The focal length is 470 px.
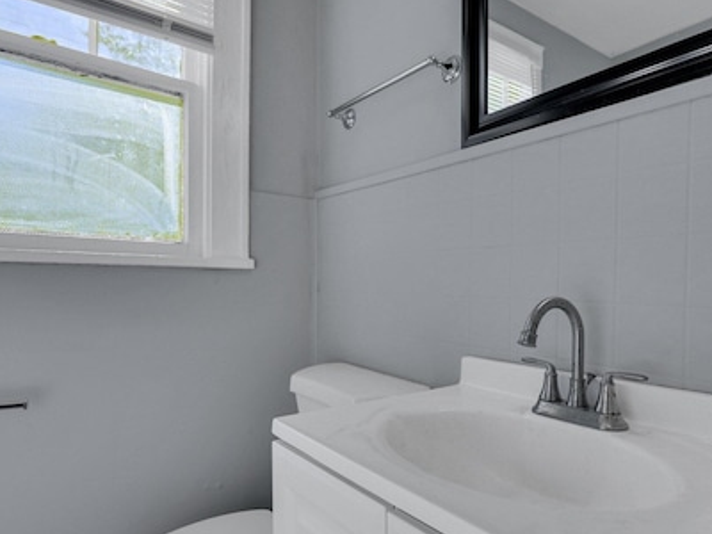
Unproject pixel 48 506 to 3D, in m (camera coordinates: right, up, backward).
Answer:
(-0.74, -0.59, -1.17)

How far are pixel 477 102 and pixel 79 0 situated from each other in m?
1.02

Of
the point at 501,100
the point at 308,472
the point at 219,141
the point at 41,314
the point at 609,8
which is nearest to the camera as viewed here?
the point at 308,472

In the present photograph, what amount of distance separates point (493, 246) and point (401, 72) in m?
0.60

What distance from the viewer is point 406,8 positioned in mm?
1289

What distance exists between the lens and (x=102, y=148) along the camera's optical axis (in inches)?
52.8

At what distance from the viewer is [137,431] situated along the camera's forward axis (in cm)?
128

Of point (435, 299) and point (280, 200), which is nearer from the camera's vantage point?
point (435, 299)

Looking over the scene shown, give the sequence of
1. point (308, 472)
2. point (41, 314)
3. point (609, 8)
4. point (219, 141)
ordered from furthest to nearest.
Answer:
point (219, 141) → point (41, 314) → point (609, 8) → point (308, 472)

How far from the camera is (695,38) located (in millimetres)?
698

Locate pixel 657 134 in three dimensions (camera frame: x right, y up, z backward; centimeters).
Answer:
(49, 21, -73)

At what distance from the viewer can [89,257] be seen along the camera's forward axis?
1206mm

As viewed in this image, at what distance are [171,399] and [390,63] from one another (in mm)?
1114

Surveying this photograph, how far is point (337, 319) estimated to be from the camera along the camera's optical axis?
4.85 feet

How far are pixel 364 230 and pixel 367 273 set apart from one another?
0.41ft

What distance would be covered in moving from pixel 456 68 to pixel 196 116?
789 millimetres

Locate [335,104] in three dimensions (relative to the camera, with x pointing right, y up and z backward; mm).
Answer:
(-56, 517, -1560)

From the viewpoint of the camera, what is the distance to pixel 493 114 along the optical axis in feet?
3.30

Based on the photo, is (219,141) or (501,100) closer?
(501,100)

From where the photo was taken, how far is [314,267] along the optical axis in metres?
1.60

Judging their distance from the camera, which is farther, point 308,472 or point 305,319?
point 305,319

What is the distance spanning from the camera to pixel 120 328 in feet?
4.19

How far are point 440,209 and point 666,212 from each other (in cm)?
50
